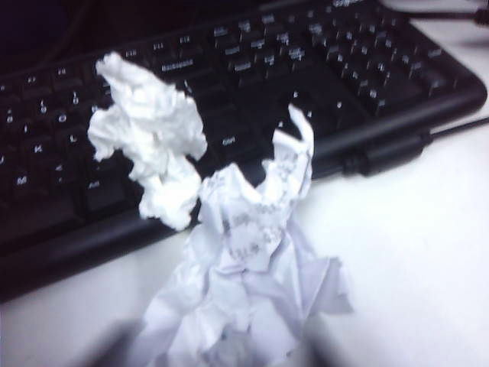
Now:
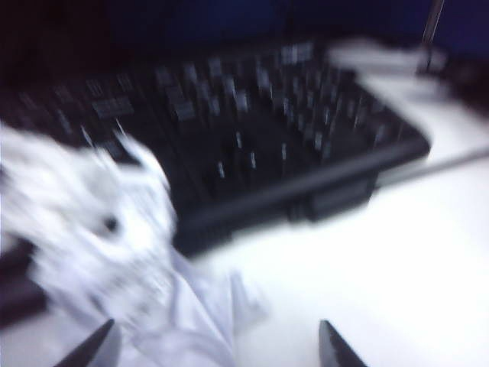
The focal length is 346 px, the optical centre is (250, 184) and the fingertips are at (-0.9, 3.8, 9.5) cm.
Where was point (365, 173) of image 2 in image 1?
[420, 124]
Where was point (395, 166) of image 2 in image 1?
[450, 116]
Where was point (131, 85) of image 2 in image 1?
[190, 42]
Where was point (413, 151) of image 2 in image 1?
[469, 100]
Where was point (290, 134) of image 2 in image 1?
[345, 85]
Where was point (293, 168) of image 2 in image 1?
[348, 120]
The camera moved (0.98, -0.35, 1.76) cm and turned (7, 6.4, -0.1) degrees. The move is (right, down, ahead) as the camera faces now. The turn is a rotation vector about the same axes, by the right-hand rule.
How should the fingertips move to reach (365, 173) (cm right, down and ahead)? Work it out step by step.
Same point in image 1: (420, 124)
Lens distortion: small
Corrected for the turn = (420, 124) rotated by (-7, -6.4, 0.1) degrees = (373, 169)
Disparity in x = 373 - 365 = 8 px, too small to triangulate
Depth by eye ≈ 19.6 cm
Right of the camera = (x - centre x) · depth / focal length = (365 - 250) · 19.6 / 346 = 6.5 cm
Down from the camera = (y - centre y) · depth / focal length = (173 - 184) · 19.6 / 346 = -0.6 cm
From the fingertips = (right, down, depth) - fingertips = (6.5, -0.6, 19.6) - (-0.9, 3.8, 9.5) = (7.4, -4.4, 10.1) cm
Between the fingers? no
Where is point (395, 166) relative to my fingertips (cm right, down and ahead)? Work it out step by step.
Same point in image 1: (450, 116)
Lens distortion: small
Corrected for the turn = (450, 116) rotated by (-7, -6.4, 0.1) degrees = (399, 162)
Disparity in x = 399 - 395 = 4 px, too small to triangulate
Depth by eye ≈ 20.7 cm
Right of the camera = (x - centre x) · depth / focal length = (395 - 250) · 20.7 / 346 = 8.7 cm
Down from the camera = (y - centre y) · depth / focal length = (166 - 184) · 20.7 / 346 = -1.1 cm
From the fingertips = (right, down, depth) - fingertips = (8.7, -1.1, 20.7) - (-0.9, 3.8, 9.5) = (9.6, -4.9, 11.2) cm
Between the fingers? no
